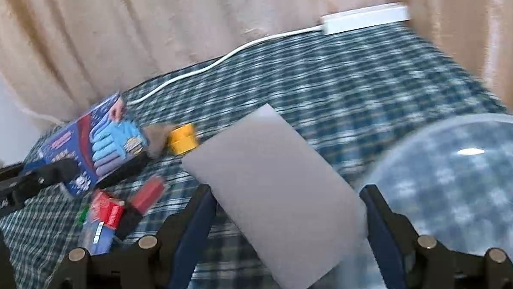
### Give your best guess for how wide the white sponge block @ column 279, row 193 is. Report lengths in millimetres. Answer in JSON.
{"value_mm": 47}

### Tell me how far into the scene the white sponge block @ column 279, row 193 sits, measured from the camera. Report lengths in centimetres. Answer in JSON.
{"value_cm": 10.7}

